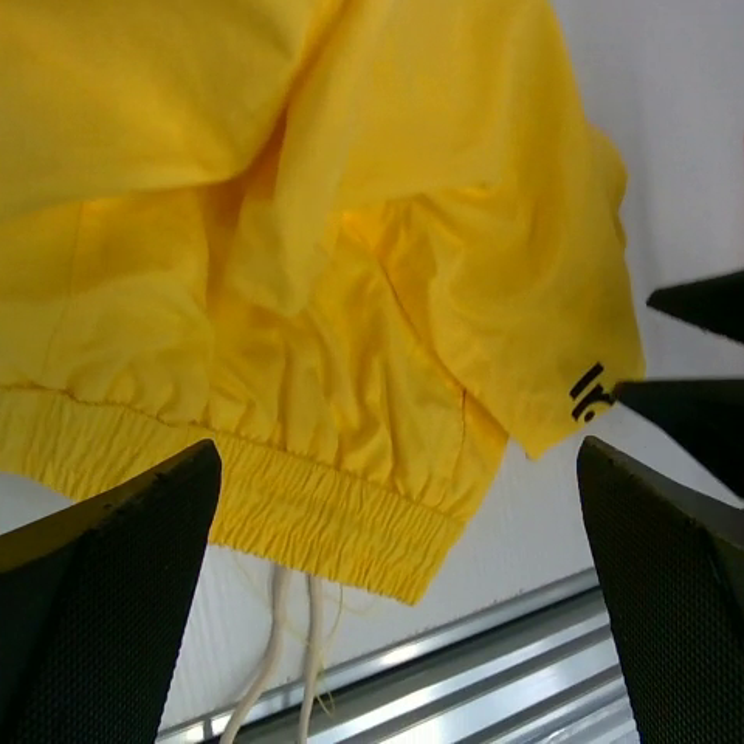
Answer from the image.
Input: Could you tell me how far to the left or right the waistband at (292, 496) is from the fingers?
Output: Left 4.7 cm.
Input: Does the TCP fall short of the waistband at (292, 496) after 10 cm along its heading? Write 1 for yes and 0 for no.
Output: 0
